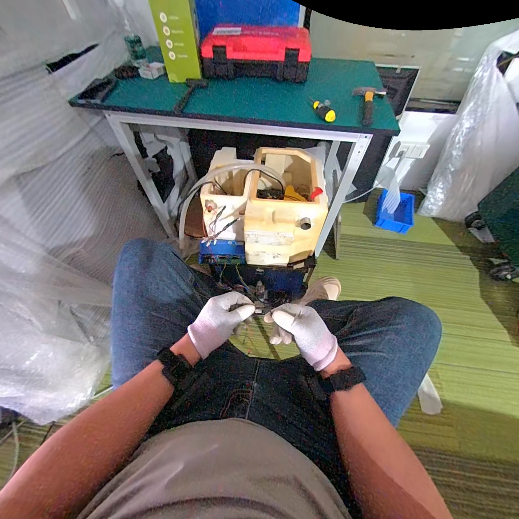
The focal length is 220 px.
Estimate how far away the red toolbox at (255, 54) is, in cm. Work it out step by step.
Edges: (199, 50), (311, 55)
Actual size ~ 39.7 cm
Apparent size = sqrt((311 - 199)**2 + (55 - 50)**2) = 112 px
Depth = focal length * actual size / apparent size = 220 * 39.7 / 112 = 78.0 cm
